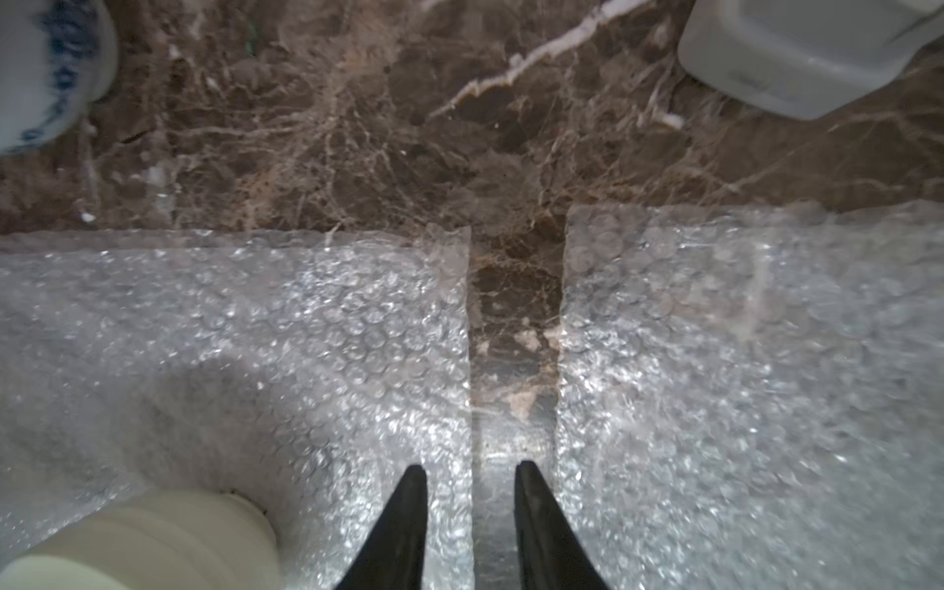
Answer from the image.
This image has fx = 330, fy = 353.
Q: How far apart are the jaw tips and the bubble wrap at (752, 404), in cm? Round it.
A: 11
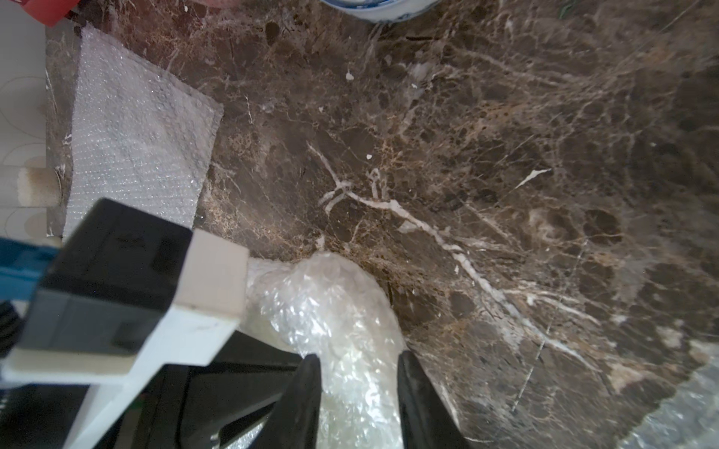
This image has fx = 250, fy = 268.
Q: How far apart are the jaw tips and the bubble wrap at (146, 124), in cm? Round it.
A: 35
